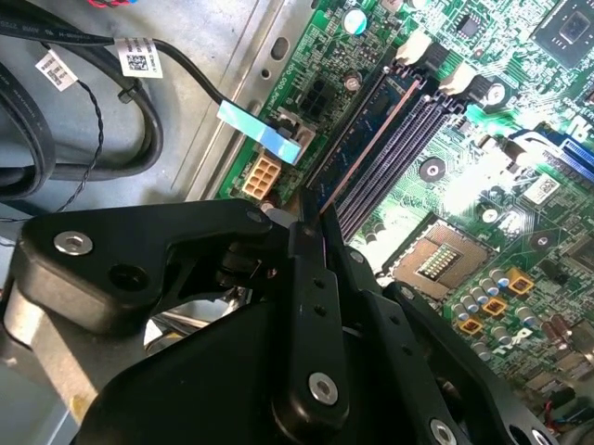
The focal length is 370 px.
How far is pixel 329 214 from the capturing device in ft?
0.474

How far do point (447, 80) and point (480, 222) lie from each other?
0.263 ft

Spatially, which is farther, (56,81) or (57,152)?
(57,152)

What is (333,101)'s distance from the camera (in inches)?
5.86

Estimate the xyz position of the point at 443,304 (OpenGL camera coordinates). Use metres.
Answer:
(0.084, -0.047, -0.208)

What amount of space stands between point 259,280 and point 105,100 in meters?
0.119

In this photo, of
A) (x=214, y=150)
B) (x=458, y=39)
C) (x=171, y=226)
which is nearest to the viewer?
(x=171, y=226)

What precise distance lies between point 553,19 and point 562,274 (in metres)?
0.130

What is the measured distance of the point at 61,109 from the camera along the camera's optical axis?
6.65 inches

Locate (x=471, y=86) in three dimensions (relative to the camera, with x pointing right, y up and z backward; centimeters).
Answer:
(6.3, 4.9, -13.2)

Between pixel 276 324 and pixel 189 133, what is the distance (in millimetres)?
122

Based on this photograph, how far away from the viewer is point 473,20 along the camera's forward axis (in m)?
0.136

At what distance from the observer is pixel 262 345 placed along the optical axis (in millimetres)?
76

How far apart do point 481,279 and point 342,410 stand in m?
0.168

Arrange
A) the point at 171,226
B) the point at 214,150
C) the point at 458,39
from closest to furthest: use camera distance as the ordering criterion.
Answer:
the point at 171,226 < the point at 458,39 < the point at 214,150

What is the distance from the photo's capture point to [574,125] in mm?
156

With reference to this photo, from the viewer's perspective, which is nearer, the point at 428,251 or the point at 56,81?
the point at 56,81

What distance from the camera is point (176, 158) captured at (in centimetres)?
18.1

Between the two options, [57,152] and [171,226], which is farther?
[57,152]

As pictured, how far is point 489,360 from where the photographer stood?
233 millimetres

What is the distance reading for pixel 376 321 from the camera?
88 millimetres

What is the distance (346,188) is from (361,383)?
10.5cm

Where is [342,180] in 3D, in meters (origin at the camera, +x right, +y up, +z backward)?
(0.019, 0.017, -0.151)
